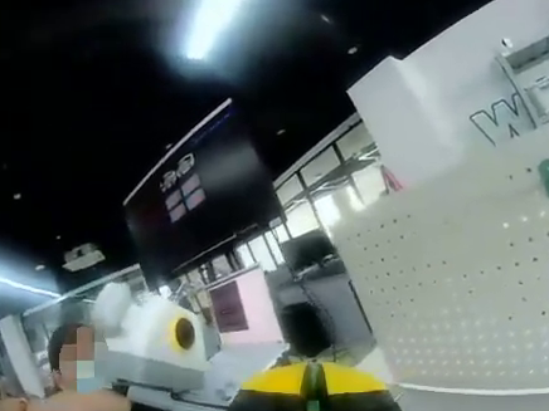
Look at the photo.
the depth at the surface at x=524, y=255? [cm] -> 20
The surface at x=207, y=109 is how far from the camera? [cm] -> 271
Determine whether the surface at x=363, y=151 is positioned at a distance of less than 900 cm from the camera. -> Yes
